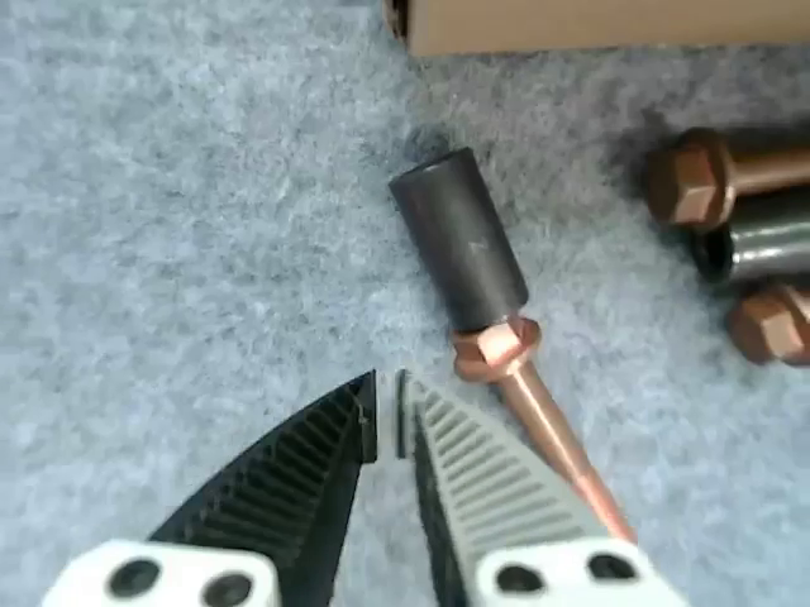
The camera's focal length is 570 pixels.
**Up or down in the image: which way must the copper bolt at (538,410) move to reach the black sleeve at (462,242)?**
Up.

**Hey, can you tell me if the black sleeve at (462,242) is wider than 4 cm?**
No.

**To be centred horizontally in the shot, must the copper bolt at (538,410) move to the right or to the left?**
Left.

